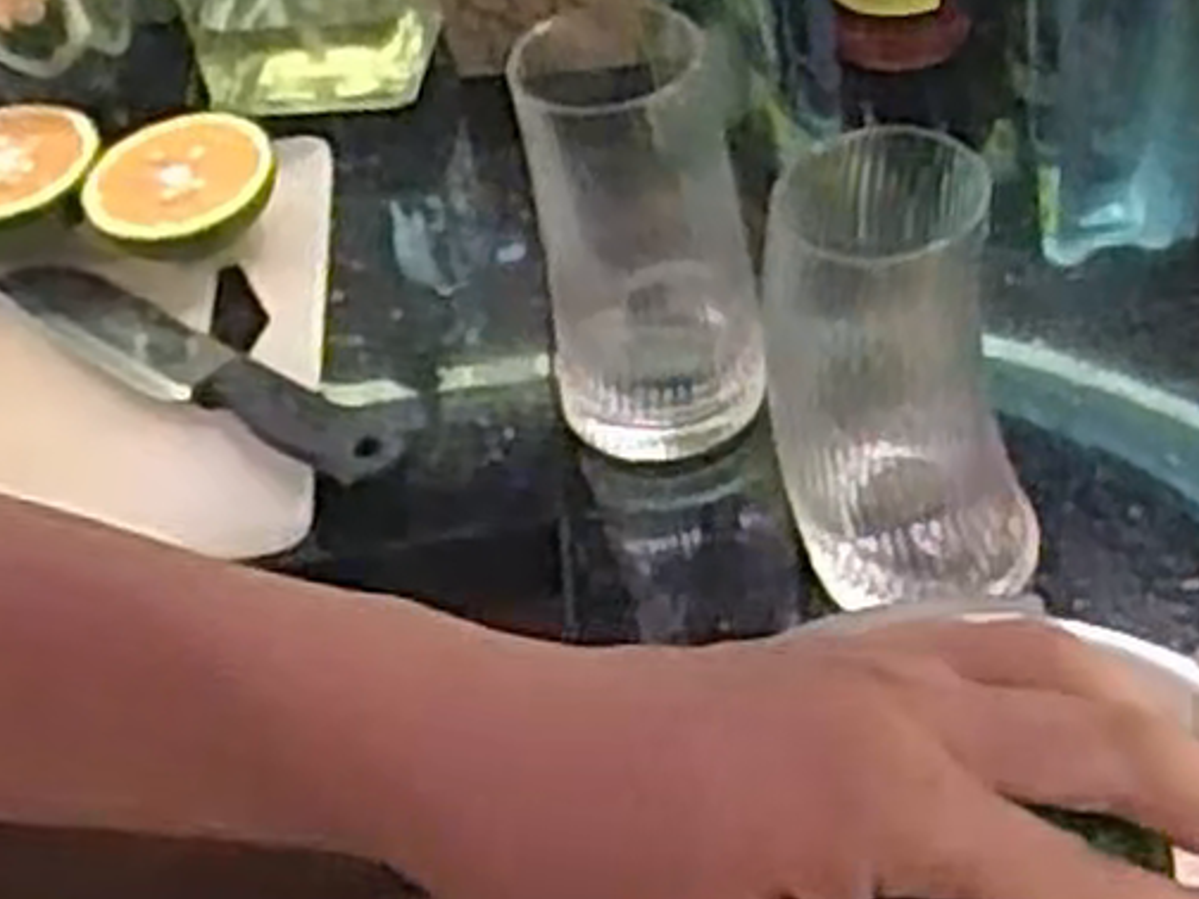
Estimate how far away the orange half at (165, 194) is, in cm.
79.6
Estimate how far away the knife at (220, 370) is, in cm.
72.9
